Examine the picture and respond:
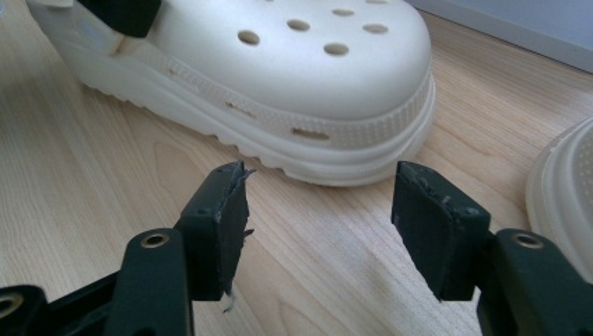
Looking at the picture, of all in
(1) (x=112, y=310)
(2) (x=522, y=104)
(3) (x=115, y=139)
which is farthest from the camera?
(3) (x=115, y=139)

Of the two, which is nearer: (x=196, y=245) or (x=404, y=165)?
(x=196, y=245)

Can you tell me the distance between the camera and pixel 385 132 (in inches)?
5.22

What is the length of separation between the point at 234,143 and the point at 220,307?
8.2 cm

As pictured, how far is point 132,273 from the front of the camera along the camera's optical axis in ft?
0.190

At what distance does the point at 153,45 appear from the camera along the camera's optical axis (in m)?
0.147

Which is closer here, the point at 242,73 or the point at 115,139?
the point at 242,73

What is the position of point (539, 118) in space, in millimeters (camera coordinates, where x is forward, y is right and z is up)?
(165, 133, 27)

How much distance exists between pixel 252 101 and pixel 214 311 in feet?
0.320

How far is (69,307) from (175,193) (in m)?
0.117

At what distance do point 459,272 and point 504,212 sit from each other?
94mm

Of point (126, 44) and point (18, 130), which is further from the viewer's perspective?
point (18, 130)

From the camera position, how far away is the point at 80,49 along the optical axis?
18.4 centimetres

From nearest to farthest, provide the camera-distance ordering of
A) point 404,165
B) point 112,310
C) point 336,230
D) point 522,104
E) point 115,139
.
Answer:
point 112,310
point 404,165
point 336,230
point 522,104
point 115,139

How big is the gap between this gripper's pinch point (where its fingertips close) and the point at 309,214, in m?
0.048

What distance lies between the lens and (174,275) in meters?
0.058

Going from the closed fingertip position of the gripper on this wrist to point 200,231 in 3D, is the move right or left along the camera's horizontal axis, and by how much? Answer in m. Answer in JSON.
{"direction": "left", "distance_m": 0.030}

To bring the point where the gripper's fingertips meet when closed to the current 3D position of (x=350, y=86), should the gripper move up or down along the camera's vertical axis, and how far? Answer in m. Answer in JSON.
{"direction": "up", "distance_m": 0.038}

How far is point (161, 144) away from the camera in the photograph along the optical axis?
0.195 metres

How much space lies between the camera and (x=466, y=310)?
126mm

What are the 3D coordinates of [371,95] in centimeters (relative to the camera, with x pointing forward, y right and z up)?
(11.9, 3.0, 2.8)

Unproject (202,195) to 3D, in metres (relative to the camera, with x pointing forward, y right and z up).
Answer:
(0.078, -0.024, -0.007)

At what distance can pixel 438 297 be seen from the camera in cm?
7.5

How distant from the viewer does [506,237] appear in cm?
6.6

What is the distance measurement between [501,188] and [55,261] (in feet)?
0.777

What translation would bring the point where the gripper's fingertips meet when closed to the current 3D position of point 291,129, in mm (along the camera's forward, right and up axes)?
(23, -11, 24)

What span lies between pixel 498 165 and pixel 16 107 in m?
0.335
